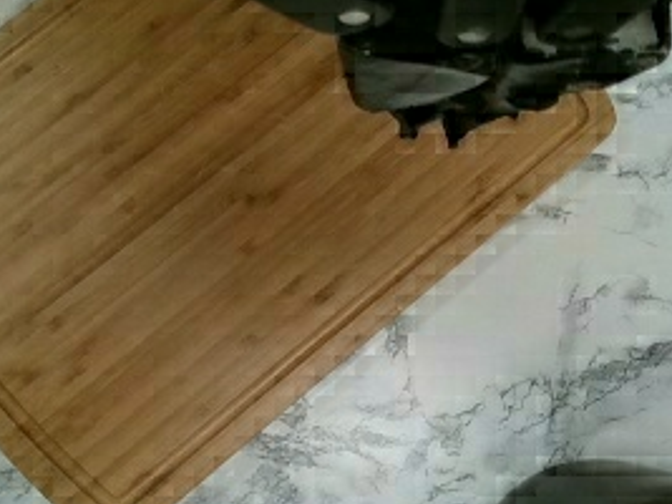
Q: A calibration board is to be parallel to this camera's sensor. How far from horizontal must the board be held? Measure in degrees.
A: 9°
